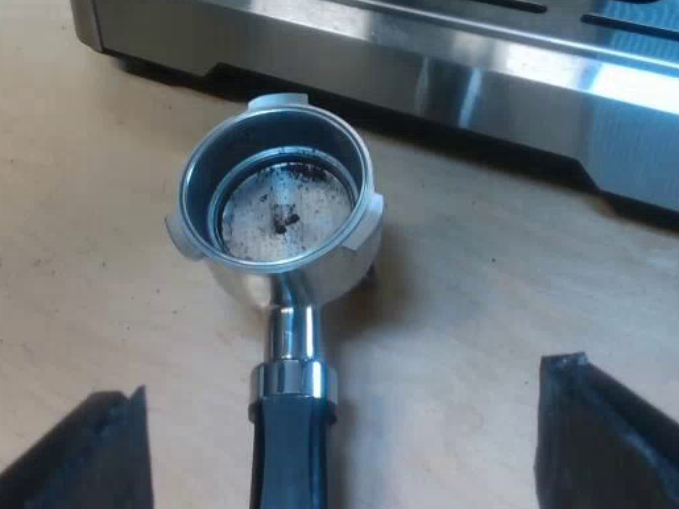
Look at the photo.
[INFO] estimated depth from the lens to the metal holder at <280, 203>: 25.8 centimeters
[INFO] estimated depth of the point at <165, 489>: 25.6 centimeters
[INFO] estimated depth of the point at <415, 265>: 29.3 centimeters
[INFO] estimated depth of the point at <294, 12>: 30.4 centimeters
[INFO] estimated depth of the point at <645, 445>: 8.7 centimeters
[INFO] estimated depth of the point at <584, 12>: 27.4 centimeters
